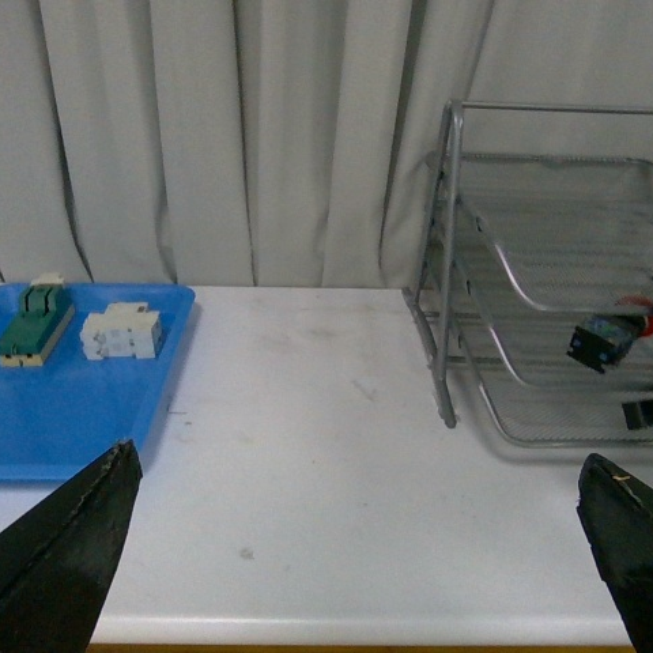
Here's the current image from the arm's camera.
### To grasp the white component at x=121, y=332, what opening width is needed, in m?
I'd estimate 0.082 m.

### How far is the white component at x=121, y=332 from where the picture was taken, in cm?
56.7 cm.

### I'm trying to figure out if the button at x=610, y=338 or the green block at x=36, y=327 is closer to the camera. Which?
Should be the button.

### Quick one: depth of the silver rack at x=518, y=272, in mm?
Approximately 376 mm.

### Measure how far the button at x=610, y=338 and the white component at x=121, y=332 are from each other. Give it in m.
Approximately 0.447 m.

